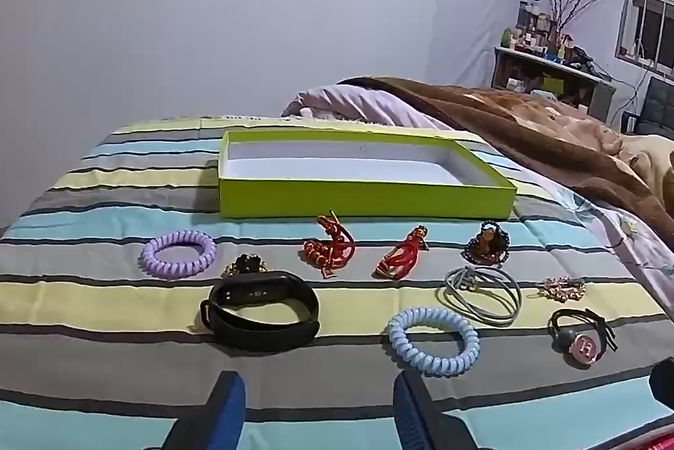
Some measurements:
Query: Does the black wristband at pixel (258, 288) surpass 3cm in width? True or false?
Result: true
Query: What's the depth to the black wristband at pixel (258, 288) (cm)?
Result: 24.3cm
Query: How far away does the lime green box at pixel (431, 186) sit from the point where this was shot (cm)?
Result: 33.5cm
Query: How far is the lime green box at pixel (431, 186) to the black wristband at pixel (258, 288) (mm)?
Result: 183mm
